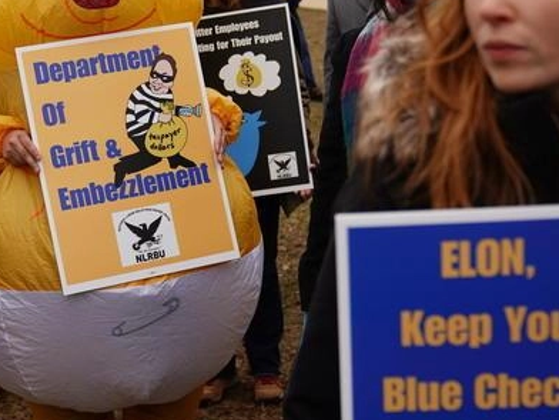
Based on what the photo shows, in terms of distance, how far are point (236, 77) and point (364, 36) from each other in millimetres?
1210

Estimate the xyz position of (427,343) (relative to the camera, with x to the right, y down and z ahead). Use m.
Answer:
(0.20, 0.18, 1.54)

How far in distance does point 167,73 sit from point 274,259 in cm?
178

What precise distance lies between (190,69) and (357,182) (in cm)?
195

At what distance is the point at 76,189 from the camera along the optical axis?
3.40m

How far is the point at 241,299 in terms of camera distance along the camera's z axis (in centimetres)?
367

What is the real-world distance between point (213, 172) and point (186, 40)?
0.42 meters

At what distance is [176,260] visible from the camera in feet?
11.4

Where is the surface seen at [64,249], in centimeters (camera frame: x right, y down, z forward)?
(-63, 12, 337)

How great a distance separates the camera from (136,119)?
11.4 ft

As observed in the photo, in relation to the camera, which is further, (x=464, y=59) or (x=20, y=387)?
(x=20, y=387)

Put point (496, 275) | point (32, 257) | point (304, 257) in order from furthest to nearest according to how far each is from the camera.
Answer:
point (304, 257) → point (32, 257) → point (496, 275)

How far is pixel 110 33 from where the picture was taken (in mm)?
3467

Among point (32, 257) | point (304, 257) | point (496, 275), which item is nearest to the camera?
point (496, 275)

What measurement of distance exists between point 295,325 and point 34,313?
2973 millimetres

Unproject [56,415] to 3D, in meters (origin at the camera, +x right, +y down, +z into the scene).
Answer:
(-0.72, 0.66, 3.70)

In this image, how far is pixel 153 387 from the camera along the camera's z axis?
352 cm

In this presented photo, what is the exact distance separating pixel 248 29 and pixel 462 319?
328 cm

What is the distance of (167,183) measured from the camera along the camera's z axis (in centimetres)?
349

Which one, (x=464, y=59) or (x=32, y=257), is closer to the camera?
(x=464, y=59)

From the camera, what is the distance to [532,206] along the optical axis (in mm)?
1523

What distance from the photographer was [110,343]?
134 inches

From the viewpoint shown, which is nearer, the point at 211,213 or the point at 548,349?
the point at 548,349
